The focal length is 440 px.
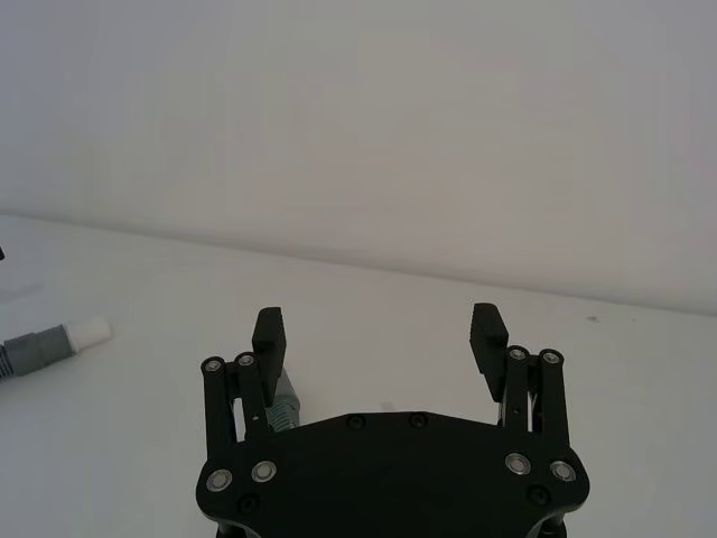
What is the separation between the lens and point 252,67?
16.92 inches

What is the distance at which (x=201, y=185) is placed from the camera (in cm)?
51.9

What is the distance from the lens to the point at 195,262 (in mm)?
495

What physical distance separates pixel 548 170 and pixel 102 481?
1.387 ft

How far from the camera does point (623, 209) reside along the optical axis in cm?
40.9

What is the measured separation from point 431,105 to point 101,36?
35.5 centimetres

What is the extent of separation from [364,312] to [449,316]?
82 millimetres

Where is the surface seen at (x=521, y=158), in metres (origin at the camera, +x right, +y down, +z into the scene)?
(0.149, -0.102, 0.407)

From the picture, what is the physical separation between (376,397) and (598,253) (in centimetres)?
27.6

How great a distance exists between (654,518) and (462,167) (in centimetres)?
30.7

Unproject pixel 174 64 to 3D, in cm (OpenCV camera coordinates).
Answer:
(-19.2, -21.1, 45.1)

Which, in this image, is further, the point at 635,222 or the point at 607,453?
the point at 635,222

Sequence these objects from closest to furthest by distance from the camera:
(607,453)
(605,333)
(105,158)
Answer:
(607,453) < (605,333) < (105,158)

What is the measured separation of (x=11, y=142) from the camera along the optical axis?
22.01 inches

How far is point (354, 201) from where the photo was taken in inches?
18.63

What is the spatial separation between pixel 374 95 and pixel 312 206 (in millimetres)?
139

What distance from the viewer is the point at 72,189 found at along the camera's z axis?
0.58 m

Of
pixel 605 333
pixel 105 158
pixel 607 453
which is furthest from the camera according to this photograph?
pixel 105 158

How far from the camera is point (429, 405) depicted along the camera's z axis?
0.32 meters

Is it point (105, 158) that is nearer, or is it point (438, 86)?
point (438, 86)

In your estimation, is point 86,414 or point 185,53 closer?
point 86,414

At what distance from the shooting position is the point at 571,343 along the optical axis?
37.4cm

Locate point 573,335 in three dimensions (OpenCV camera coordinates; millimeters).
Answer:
(186, 59, 383)
